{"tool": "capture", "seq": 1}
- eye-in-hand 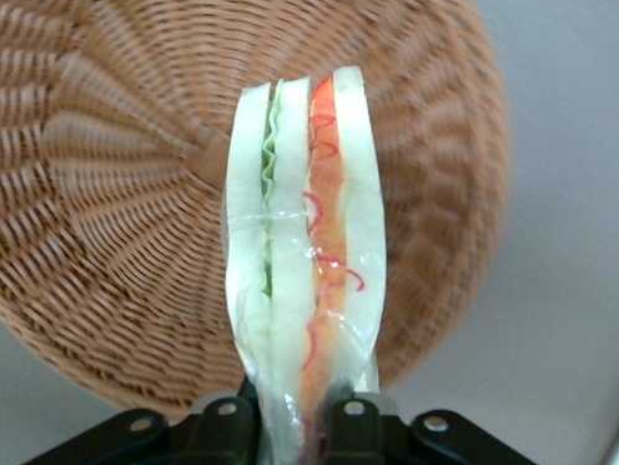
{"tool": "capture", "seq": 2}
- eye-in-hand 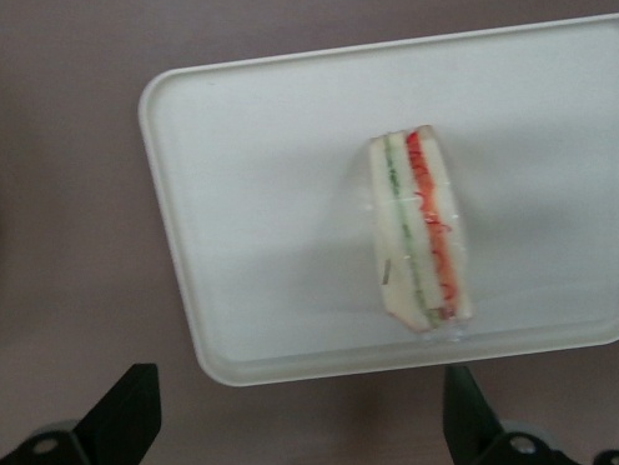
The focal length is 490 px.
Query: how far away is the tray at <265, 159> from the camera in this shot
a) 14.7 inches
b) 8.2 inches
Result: a
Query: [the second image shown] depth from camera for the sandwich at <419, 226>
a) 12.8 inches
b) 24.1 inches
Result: a
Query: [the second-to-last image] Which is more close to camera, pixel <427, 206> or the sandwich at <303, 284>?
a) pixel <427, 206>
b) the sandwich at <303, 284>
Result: b
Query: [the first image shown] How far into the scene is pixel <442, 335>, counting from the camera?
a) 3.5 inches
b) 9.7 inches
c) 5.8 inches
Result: b
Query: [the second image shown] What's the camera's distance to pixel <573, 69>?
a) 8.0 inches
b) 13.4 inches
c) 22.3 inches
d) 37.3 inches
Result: b
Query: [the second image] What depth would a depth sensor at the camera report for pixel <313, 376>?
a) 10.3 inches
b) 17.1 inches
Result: b
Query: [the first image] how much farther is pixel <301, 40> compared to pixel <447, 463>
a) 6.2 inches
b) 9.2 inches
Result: a
